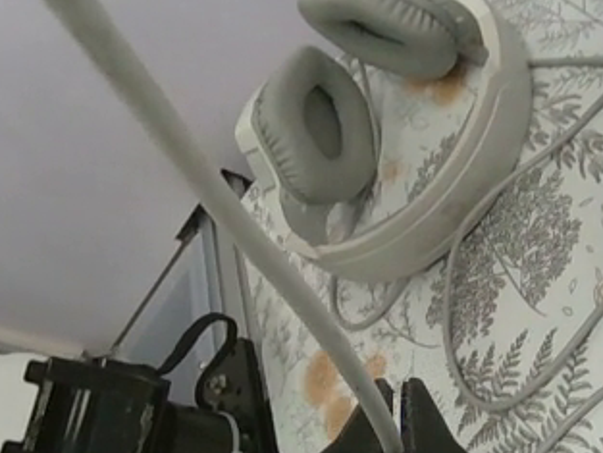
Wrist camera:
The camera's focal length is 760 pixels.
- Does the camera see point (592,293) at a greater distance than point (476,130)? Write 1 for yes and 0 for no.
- 0
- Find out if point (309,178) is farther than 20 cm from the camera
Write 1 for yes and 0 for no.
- 1
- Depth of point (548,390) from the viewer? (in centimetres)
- ~32.2 cm.
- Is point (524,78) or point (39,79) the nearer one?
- Point (524,78).
